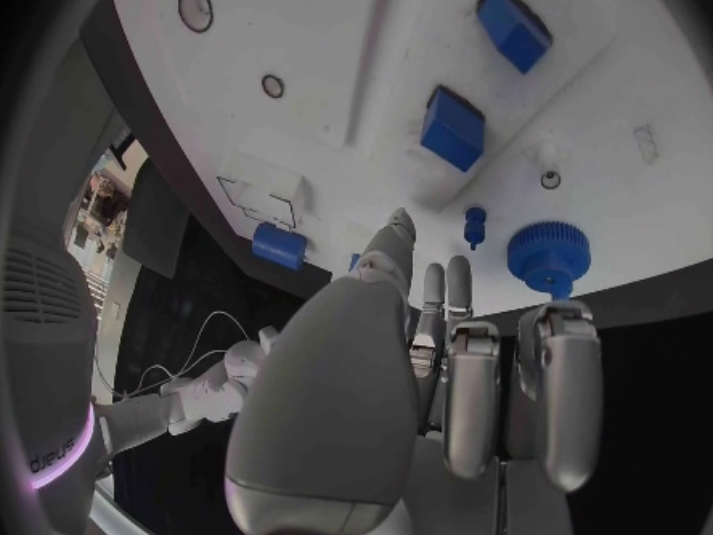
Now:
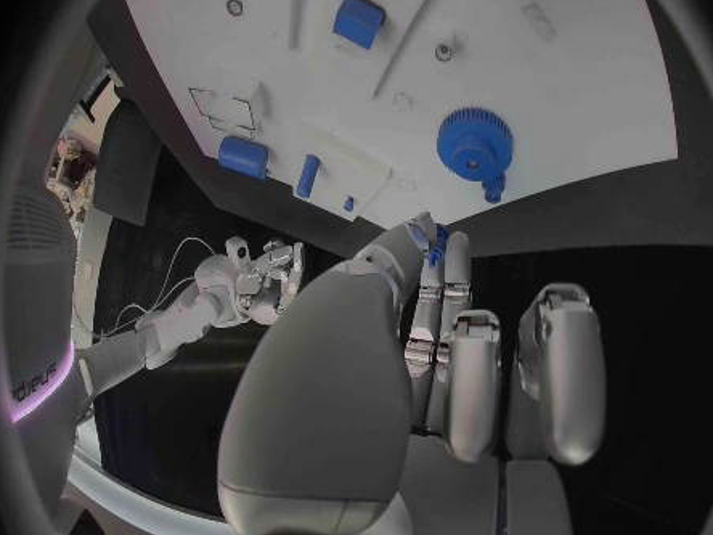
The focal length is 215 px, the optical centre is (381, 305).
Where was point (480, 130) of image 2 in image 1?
[562, 250]
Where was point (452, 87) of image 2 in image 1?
[536, 202]
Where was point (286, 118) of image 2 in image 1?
[332, 215]
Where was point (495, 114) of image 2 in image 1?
[575, 228]
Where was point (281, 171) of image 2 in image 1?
[321, 259]
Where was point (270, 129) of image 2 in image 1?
[311, 222]
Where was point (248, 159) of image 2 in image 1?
[285, 252]
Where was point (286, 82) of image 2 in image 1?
[335, 180]
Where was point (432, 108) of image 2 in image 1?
[509, 220]
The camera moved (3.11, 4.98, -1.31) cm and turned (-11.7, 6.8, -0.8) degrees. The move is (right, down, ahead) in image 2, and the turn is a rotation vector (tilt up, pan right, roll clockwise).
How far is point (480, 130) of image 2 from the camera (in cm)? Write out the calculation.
Match in image 1: (562, 250)
Lens distortion: too large to triangulate
Depth: about 12.1 cm
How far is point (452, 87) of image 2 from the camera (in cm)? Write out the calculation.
Match in image 1: (536, 202)
Lens distortion: too large to triangulate
Depth: about 11.0 cm
